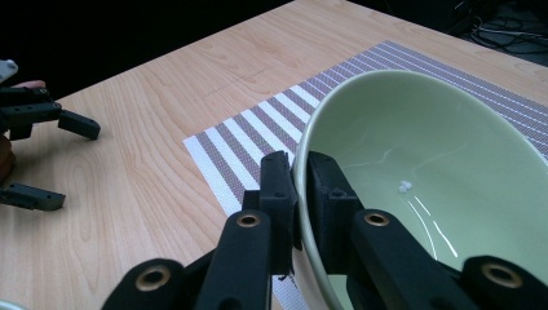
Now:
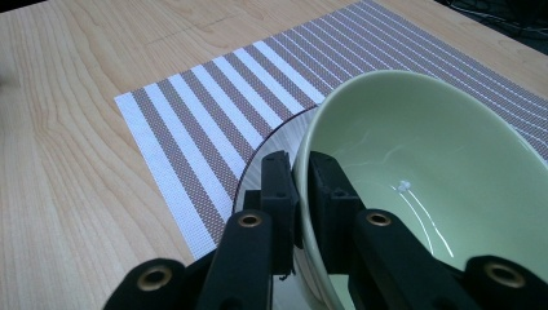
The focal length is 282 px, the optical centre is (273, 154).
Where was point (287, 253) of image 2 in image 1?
on the gripper
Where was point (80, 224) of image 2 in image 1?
[166, 239]
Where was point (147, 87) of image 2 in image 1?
[207, 130]
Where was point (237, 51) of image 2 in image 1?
[277, 95]
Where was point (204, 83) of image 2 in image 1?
[252, 123]
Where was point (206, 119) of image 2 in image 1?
[256, 153]
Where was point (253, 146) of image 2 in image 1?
hidden
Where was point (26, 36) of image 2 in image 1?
[114, 99]
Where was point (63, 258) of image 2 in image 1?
hidden
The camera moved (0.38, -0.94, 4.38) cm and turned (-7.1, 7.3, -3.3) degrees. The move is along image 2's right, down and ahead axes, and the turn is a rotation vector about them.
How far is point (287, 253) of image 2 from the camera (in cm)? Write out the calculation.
In image 1: it moves with the camera, so can't triangulate
Estimated depth: about 7.6 cm
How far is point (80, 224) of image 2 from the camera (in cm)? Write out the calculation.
In image 1: (166, 239)
Lens distortion: small
Without the rotation = (166, 239) rotated by (7.1, -7.3, 3.3) degrees = (122, 198)
Disparity in x = 122 - 80 = 42 px
Pixels from centre = 122 - 273 = -151 px
Depth = (focal length * move right - pixels from centre * move ahead) / disparity = (282 * 0.38 - (-151) * 4.38) / 42 = (107.16 - (-661.38)) / 42 = 768.54 / 42 = 18.3 cm
